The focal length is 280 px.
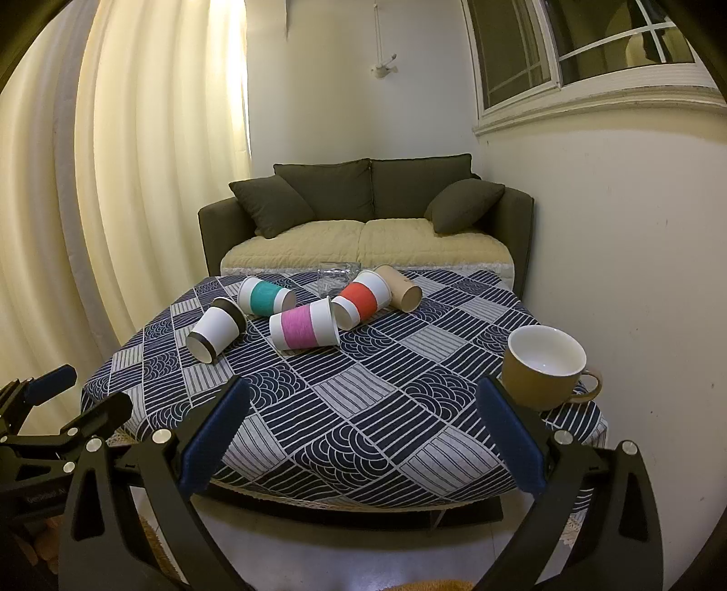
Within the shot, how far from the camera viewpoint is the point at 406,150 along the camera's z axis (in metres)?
1.419

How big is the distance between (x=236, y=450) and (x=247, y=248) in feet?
3.161

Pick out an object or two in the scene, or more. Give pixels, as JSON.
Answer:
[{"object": "tan mug", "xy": [545, 368]}, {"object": "clear glass", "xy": [336, 278]}]

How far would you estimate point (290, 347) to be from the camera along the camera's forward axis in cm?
38.9

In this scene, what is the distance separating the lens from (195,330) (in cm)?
36.4

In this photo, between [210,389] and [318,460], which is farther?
[210,389]

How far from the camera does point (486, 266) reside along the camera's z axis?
3.030ft

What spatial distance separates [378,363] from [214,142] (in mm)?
1585

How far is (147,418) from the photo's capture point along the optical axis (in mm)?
268

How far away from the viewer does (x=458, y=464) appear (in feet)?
0.744

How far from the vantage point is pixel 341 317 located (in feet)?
1.426

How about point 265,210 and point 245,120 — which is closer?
point 265,210

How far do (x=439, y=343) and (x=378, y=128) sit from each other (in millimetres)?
1435

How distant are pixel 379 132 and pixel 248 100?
2.925 feet

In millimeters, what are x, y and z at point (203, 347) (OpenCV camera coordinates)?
(-228, 67, 357)

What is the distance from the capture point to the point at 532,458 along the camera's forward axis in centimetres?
6.1

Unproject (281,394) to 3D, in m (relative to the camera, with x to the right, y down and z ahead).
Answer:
(-0.097, 0.115, 0.323)

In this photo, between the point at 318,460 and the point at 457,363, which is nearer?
the point at 318,460
